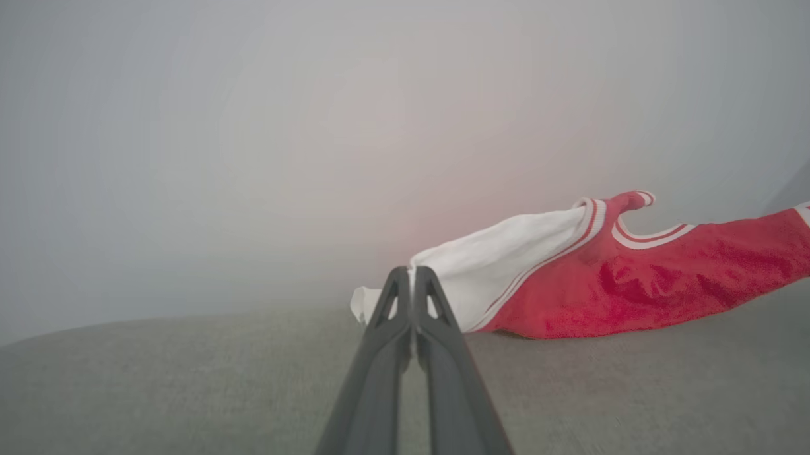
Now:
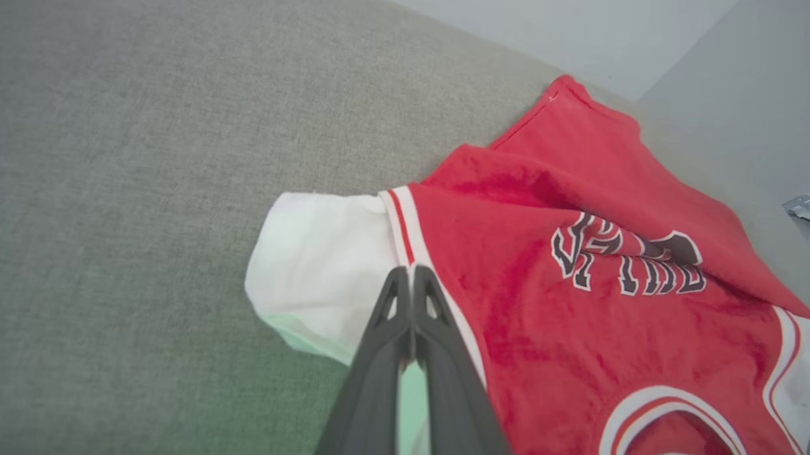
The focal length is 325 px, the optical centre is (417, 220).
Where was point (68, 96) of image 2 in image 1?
out of view
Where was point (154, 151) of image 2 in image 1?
out of view
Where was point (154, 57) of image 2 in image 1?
out of view
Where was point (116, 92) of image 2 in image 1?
out of view
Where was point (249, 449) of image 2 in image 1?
out of view
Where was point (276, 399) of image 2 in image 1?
out of view
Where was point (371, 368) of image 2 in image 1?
on the gripper
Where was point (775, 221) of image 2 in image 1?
out of view
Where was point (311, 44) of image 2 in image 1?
out of view
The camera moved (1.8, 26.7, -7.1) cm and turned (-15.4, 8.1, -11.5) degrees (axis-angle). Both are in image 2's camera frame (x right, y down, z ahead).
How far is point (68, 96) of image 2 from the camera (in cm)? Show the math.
Same point in image 1: out of view, so can't triangulate
Estimated depth ≈ 14.2 cm
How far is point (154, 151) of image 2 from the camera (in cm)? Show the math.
Same point in image 1: out of view, so can't triangulate
Estimated depth ≈ 14.3 cm
